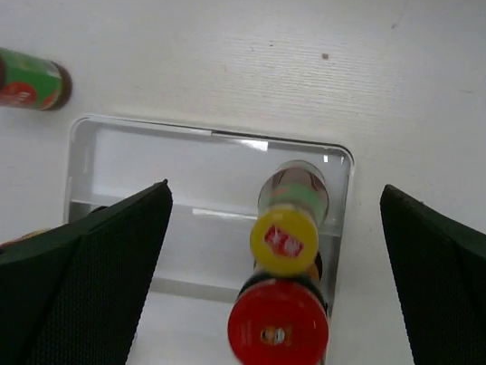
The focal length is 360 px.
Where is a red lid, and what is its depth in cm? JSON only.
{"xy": [278, 321], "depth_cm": 22.2}
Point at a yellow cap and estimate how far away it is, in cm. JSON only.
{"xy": [284, 234], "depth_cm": 16.5}
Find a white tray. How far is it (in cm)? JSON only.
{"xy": [215, 170], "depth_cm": 35.7}
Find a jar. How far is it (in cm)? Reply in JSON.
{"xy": [292, 201], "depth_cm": 17.7}
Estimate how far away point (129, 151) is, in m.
0.36
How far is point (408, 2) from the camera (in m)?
0.34
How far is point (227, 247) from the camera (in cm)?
36.1
